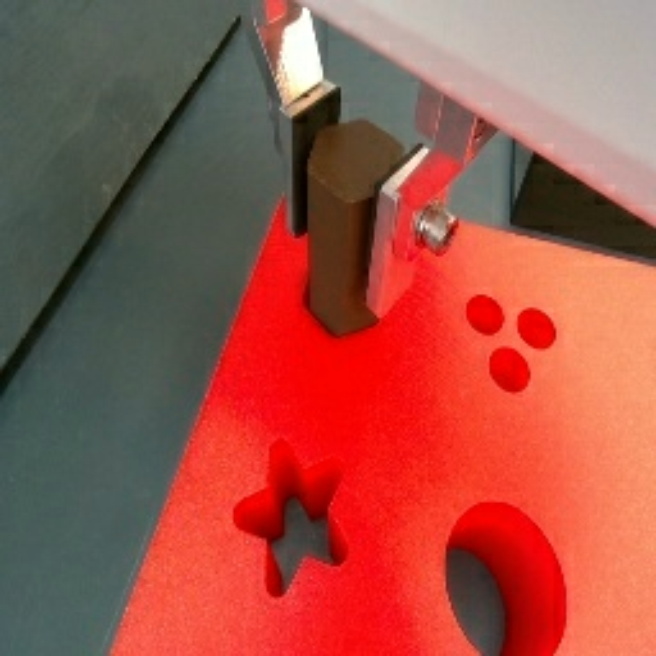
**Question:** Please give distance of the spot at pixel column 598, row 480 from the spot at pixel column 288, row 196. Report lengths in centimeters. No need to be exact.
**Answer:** 12

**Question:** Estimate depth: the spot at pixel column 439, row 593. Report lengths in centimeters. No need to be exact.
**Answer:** 12

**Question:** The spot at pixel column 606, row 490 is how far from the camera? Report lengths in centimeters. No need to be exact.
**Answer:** 13

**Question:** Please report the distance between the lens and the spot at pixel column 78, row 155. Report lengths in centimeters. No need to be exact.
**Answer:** 24

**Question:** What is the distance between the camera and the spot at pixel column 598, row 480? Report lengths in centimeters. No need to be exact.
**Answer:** 13

